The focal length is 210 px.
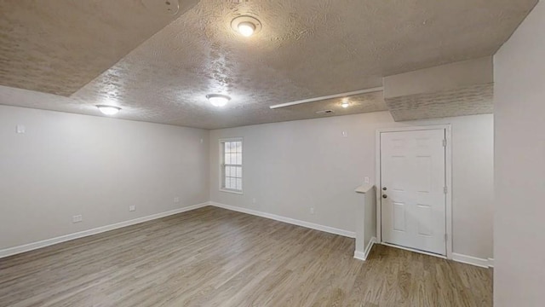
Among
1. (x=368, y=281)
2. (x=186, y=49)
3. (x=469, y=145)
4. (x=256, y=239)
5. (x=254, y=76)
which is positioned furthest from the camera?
(x=256, y=239)

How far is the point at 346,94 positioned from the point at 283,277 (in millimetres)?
2527

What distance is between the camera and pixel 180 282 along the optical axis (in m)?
2.66

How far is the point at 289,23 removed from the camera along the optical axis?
1316 millimetres

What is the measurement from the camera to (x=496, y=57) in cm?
171

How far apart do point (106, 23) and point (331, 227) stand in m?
4.47

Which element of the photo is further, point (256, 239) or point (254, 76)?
point (256, 239)

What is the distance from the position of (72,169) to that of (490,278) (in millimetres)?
6831

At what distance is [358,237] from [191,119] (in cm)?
406

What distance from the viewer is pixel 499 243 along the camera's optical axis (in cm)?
166

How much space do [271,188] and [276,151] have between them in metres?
0.94

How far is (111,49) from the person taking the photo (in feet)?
4.58

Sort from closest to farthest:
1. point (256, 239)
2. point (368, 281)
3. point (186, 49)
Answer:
point (186, 49) < point (368, 281) < point (256, 239)

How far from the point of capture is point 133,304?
2.27 meters

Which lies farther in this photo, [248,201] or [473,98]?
[248,201]

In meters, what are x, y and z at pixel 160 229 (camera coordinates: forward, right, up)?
(4.49, -2.34, -1.59)

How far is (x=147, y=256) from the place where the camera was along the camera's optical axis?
3332 millimetres

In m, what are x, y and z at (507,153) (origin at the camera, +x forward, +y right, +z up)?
(1.53, 1.68, 0.00)

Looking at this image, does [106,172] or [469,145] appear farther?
[106,172]

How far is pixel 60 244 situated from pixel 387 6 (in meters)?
5.63

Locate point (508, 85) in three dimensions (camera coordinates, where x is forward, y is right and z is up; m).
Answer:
(1.52, 1.67, 0.48)

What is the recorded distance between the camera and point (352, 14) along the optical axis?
48.8 inches

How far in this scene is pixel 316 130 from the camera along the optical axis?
4.65 m
